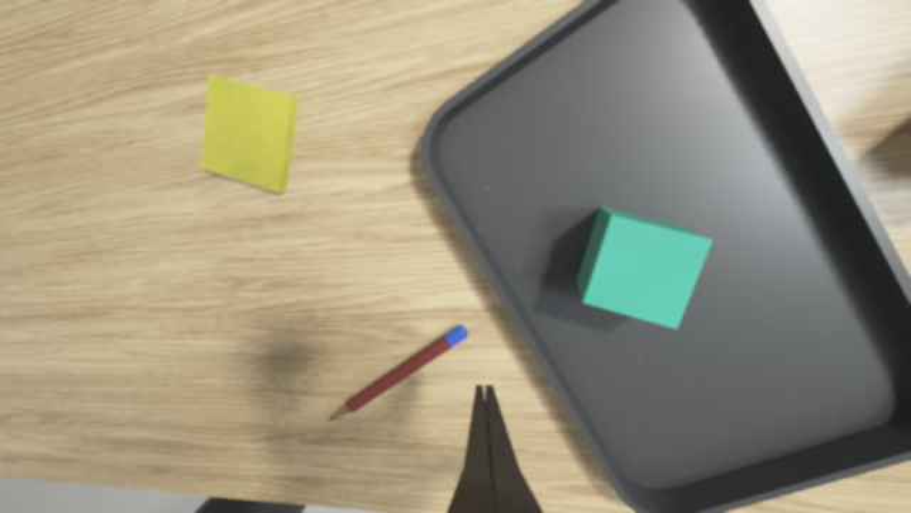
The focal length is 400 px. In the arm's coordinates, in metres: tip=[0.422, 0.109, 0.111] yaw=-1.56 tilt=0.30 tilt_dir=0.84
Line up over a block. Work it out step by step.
Block: pixel (641, 267)
Where the gripper would land: (507, 315)
Gap right in the picture ≈ 0.055 m
Gap up in the picture ≈ 0.040 m
Picture right, in the arm's axes = (cos(yaw), sin(yaw)) = (cos(-1.56), sin(-1.56)) = (0.011, -1.000)
Picture up, in the arm's axes = (-sin(yaw), cos(yaw)) = (1.000, 0.011)
Move = gap right × picture right + gap up × picture up = 0.055 × (0.011, -1.000) + 0.040 × (1.000, 0.011) = (0.041, -0.055) m
Goal = tip + move = (0.422, 0.109) + (0.041, -0.055) = (0.463, 0.054) m
Distance to move = √(0.041² + (-0.055)²) = 0.069 m
Lined up already (within 0.02 m)? 0.069 ≥ 0.02, so no
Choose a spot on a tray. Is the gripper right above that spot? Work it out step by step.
Tray: pixel (770, 285)
Where the gripper would land: (507, 315)
Gap right in the picture ≈ 0.120 m
Gap up in the picture ≈ 0.027 m
Picture right, in the arm's axes = (cos(yaw), sin(yaw)) = (cos(-1.56), sin(-1.56)) = (0.011, -1.000)
Picture up, in the arm's axes = (-sin(yaw), cos(yaw)) = (1.000, 0.011)
Move = gap right × picture right + gap up × picture up = 0.120 × (0.011, -1.000) + 0.027 × (1.000, 0.011) = (0.028, -0.120) m
Goal = tip + move = (0.422, 0.109) + (0.028, -0.120) = (0.450, -0.011) m
Distance to move = √(0.028² + (-0.120)²) = 0.123 m
Lined up (within 0.02 m)? 0.123 ≥ 0.02, so no
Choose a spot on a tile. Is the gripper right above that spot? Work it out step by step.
Tile: pixel (248, 133)
Where the gripper would land: (507, 315)
Gap right in the picture ≈ -0.149 m
Gap up in the picture ≈ 0.097 m
Picture right, in the arm's axes = (cos(yaw), sin(yaw)) = (cos(-1.56), sin(-1.56)) = (0.011, -1.000)
Picture up, in the arm's axes = (-sin(yaw), cos(yaw)) = (1.000, 0.011)
Move = gap right × picture right + gap up × picture up = -0.149 × (0.011, -1.000) + 0.097 × (1.000, 0.011) = (0.095, 0.150) m
Goal = tip + move = (0.422, 0.109) + (0.095, 0.150) = (0.517, 0.259) m
Distance to move = √(0.095² + 0.150²) = 0.178 m
Lined up (within 0.02 m)? 0.178 ≥ 0.02, so no
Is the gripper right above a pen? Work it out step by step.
Pen: pixel (403, 369)
Where the gripper would land: (507, 315)
Gap right in the picture ≈ -0.058 m
Gap up in the picture ≈ -0.035 m
Picture right, in the arm's axes = (cos(yaw), sin(yaw)) = (cos(-1.56), sin(-1.56)) = (0.011, -1.000)
Picture up, in the arm's axes = (-sin(yaw), cos(yaw)) = (1.000, 0.011)
Move = gap right × picture right + gap up × picture up = -0.058 × (0.011, -1.000) + (-0.035) × (1.000, 0.011) = (-0.036, 0.058) m
Goal = tip + move = (0.422, 0.109) + (-0.036, 0.058) = (0.386, 0.167) m
Distance to move = √((-0.036)² + 0.058²) = 0.068 m
Lined up (within 0.02 m)? 0.068 ≥ 0.02, so no
